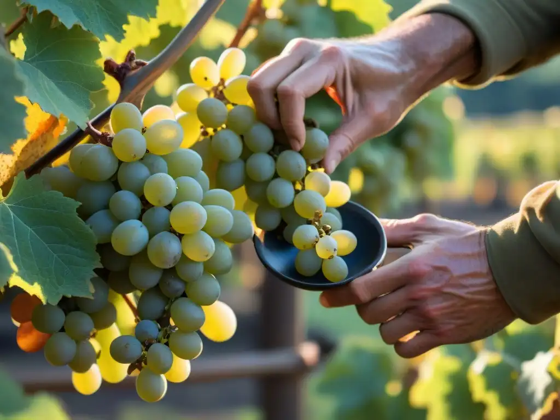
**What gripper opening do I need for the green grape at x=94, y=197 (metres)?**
0.017

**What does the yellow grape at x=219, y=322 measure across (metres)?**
0.019

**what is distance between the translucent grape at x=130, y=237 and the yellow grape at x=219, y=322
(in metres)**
0.098

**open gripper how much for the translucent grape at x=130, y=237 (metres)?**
0.020

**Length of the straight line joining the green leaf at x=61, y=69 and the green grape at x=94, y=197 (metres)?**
0.070

